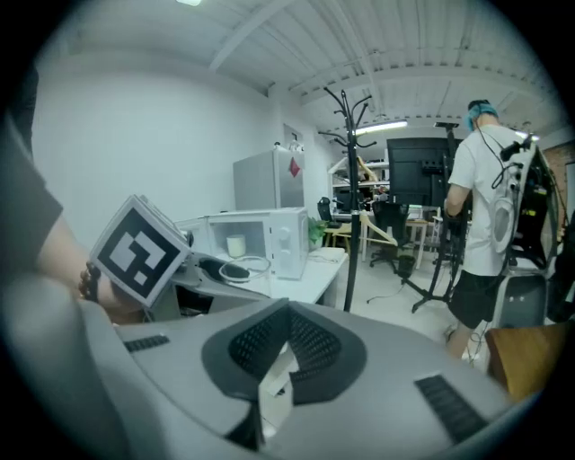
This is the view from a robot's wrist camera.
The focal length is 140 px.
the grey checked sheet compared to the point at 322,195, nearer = can't see any grey checked sheet
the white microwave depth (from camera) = 0.50 m
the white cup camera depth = 0.59 m
